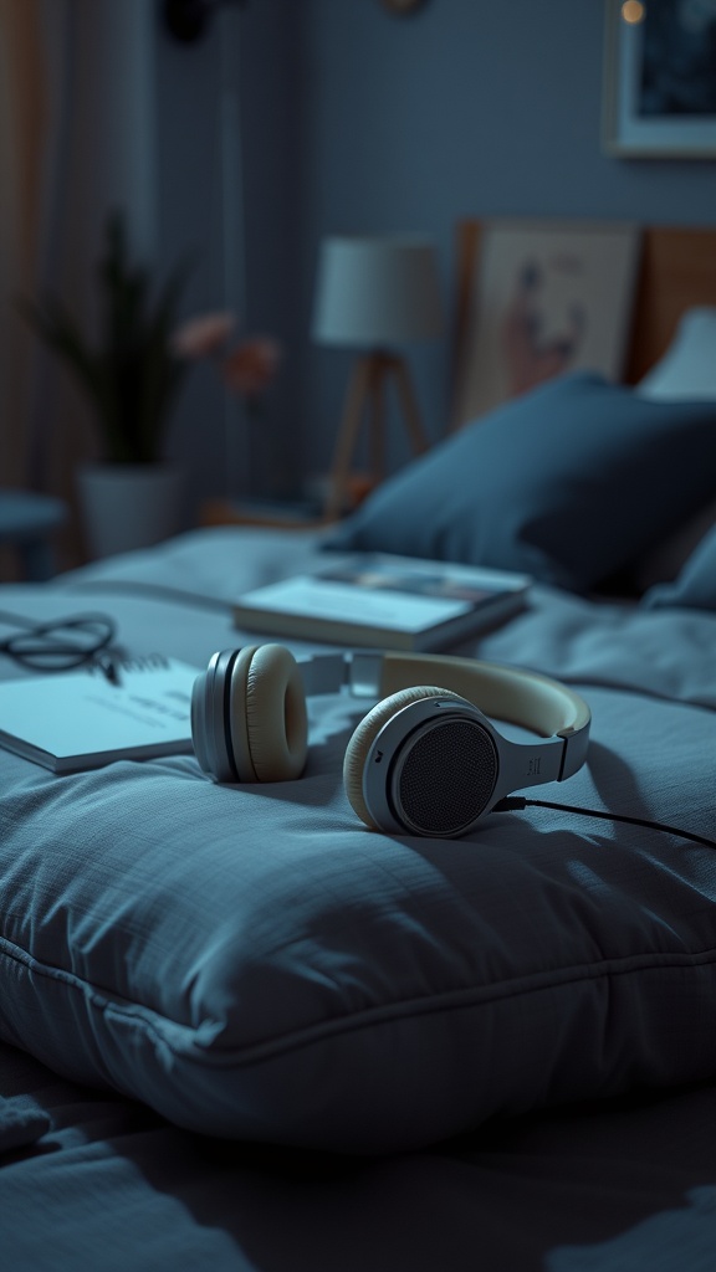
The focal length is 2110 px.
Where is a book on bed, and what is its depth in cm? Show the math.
Location: (384, 603)
Edge pixels: (234, 611), (526, 593)
Apparent size = √((526 - 234)² + (611 - 593)²) = 293 px
Actual size ≈ 22.1 cm
Depth = focal length × actual size / apparent size = 2110 × 22.1 / 293 = 159.2 cm
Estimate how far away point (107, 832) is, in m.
1.211
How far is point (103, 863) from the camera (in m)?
1.195
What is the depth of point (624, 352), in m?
2.349
